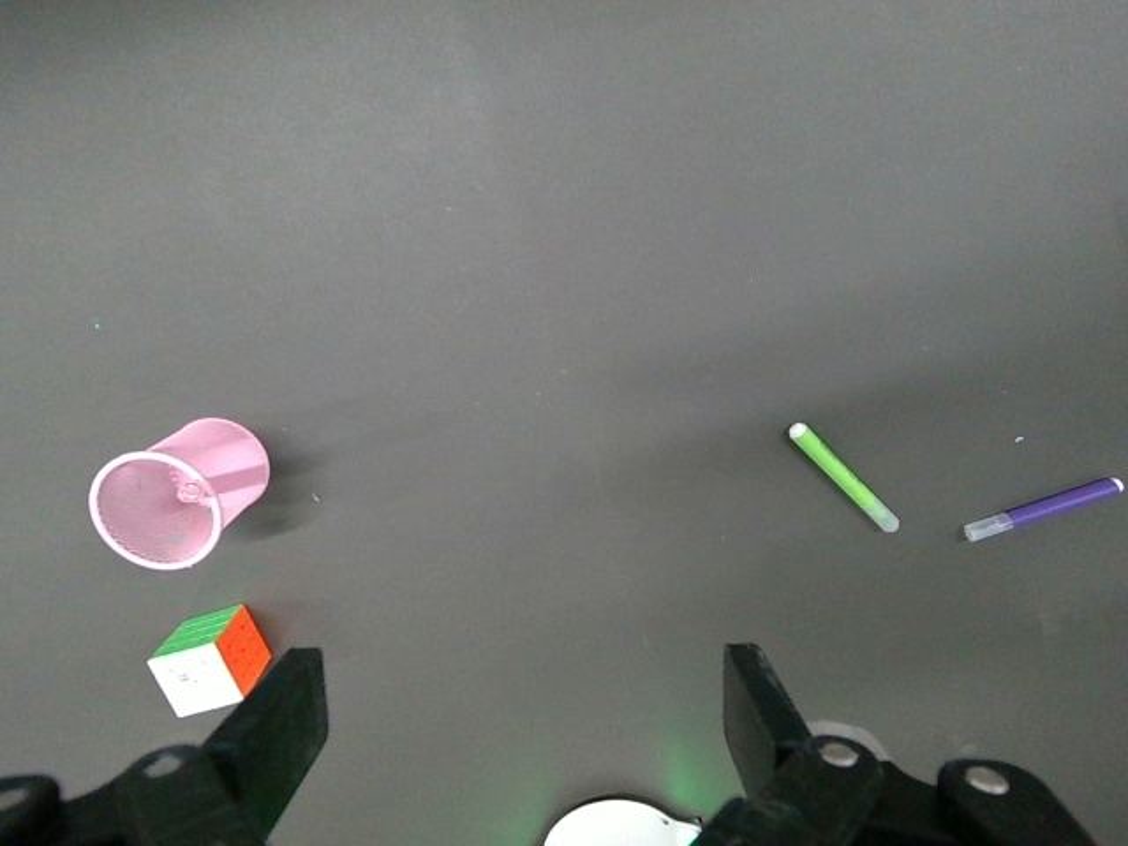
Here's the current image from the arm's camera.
Q1. If the small colour cube at pixel (214, 660) were knocked straight sideways toward the farther of the photo's left and right edges, which edge would it head for, left or right?
A1. Right.

Q2. Moving the pink cup which way, right or left, would make it more off-centre in the picture?
A2. Left.

Q3. Suppose the image is rotated 180 degrees. Which of the pink cup or the small colour cube at pixel (214, 660) would end up nearer the top edge?
A3. The small colour cube.

